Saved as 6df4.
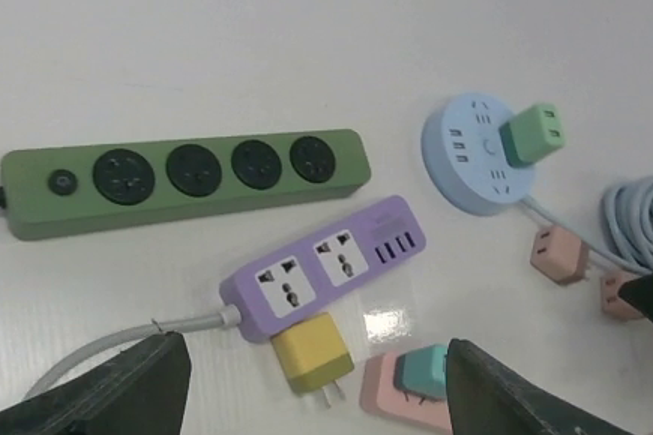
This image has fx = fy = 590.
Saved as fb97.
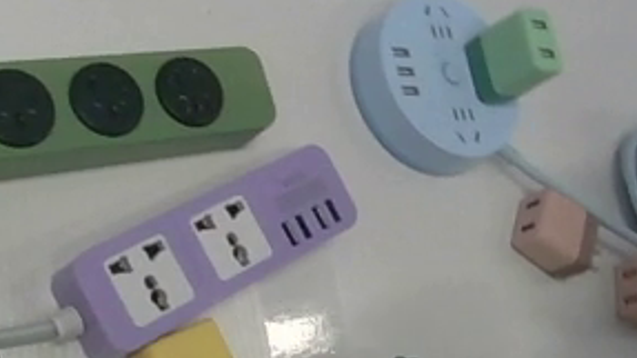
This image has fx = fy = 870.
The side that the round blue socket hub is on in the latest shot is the right.
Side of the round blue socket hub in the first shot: right.
